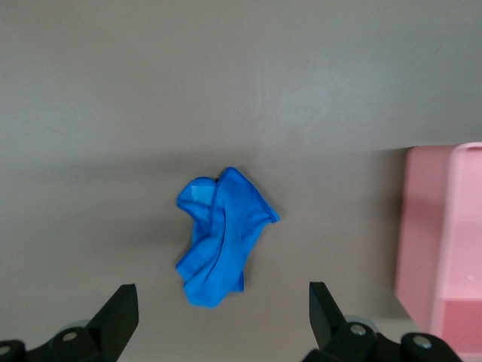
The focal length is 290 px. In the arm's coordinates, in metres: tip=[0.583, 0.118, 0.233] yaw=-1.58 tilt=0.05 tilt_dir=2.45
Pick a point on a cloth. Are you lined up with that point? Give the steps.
Cloth: at (228, 210)
Going straight down, the gripper lands at: (238, 203)
Error right in the picture ~ -0.013 m
Error up in the picture ~ -0.009 m
Picture right, in the arm's axes = (cos(yaw), sin(yaw)) = (cos(-1.58), sin(-1.58)) = (-0.009, -1.000)
Picture up, in the arm's axes = (-sin(yaw), cos(yaw)) = (1.000, -0.009)
Move = error right * picture right + error up * picture up = -0.013 * (-0.009, -1.000) + (-0.009) * (1.000, -0.009) = (-0.009, 0.013) m
New position = tip + move = (0.583, 0.118) + (-0.009, 0.013) = (0.574, 0.131) m
Length of the move = sqrt((-0.009)**2 + 0.013**2) = 0.016 m
Lined up (within 0.02 m)? 0.016 < 0.02, so yes
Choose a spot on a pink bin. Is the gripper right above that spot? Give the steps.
Pink bin: at (439, 268)
Going straight down, the gripper lands at: (238, 203)
Error right in the picture ~ 0.218 m
Error up in the picture ~ -0.057 m
Picture right, in the arm's axes = (cos(yaw), sin(yaw)) = (cos(-1.58), sin(-1.58)) = (-0.009, -1.000)
Picture up, in the arm's axes = (-sin(yaw), cos(yaw)) = (1.000, -0.009)
Move = error right * picture right + error up * picture up = 0.218 * (-0.009, -1.000) + (-0.057) * (1.000, -0.009) = (-0.059, -0.217) m
New position = tip + move = (0.583, 0.118) + (-0.059, -0.217) = (0.524, -0.099) m
Length of the move = sqrt((-0.059)**2 + (-0.217)**2) = 0.225 m
Lined up (within 0.02 m)? 0.225 >= 0.02, so no
